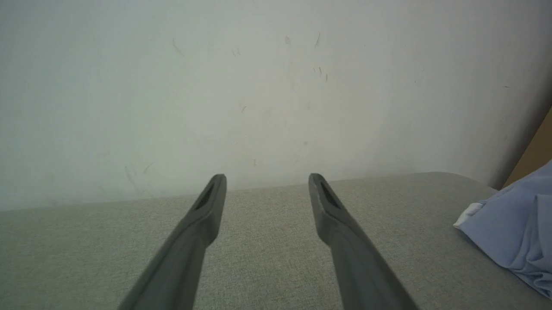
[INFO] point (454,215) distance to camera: 33.4 centimeters
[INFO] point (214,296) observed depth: 18.9 centimeters
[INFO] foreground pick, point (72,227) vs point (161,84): Point (72,227)
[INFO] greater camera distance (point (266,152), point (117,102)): Point (266,152)
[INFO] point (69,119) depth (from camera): 37.1 centimeters
